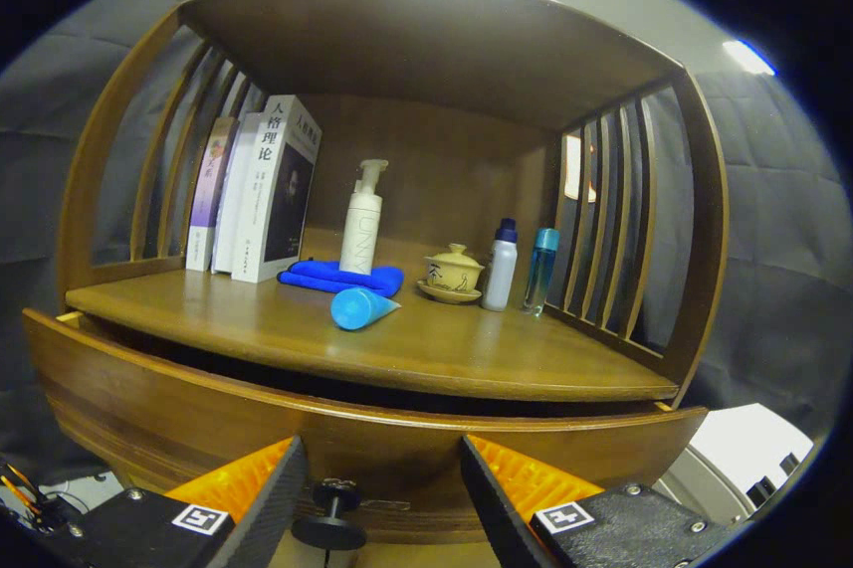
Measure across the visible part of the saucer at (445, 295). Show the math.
Physical span ≈ 7.7 cm
Edge pixels: (418, 288), (475, 299)
Apparent span = sqrt((475 - 418)^2 + (299 - 288)^2) = 58 px
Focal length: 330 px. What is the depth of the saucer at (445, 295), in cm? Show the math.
Distance from the camera = focal length * physical span / apparent span = 330 * 7.7 / 58 = 43.8 cm
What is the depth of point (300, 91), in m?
0.436
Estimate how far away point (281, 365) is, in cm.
17.9
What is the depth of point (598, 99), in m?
0.280
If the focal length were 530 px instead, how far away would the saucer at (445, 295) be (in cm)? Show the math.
Distance from the camera = focal length * physical span / apparent span = 530 * 7.7 / 58 = 70.4 cm
